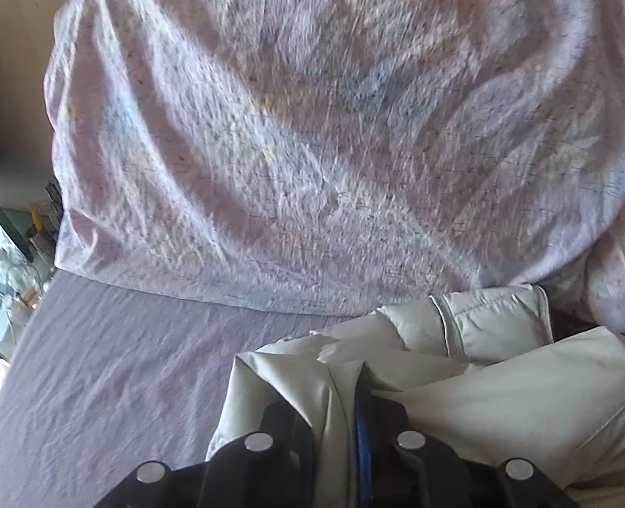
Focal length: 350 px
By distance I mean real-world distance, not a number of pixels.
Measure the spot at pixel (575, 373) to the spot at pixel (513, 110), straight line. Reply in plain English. ~17.3 centimeters
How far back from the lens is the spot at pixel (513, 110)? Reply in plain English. Roughly 19.4 centimeters.
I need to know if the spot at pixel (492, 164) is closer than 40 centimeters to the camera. yes
